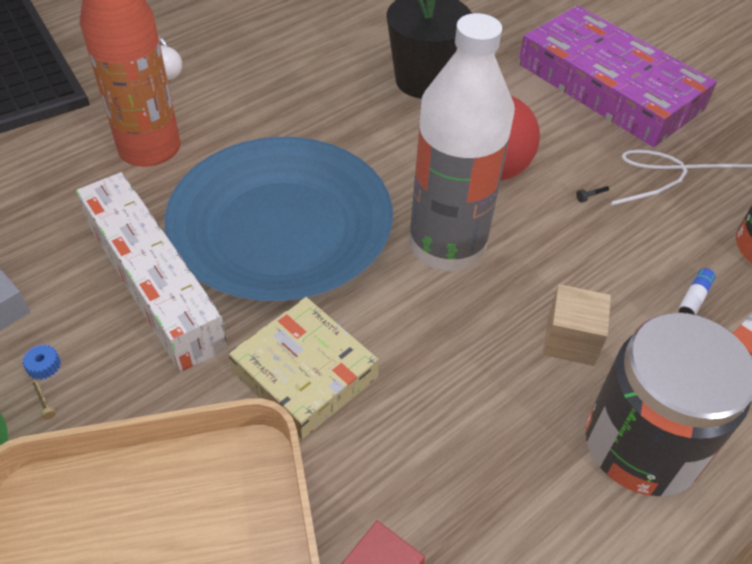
Measured from the camera, the plate at (279, 218) is 70.0 centimeters away.
Taking depth into account, the jar at (669, 403) and the gear at (41, 362) are 44.2 centimeters apart.
The gear at (41, 362) sits 59.1 centimeters from the camera.
From the viewpoint of this photo, the jar at (669, 403) is 47.0 centimeters away.
Seen from the camera, the surface at (673, 130) lies at a depth of 78.9 centimeters.
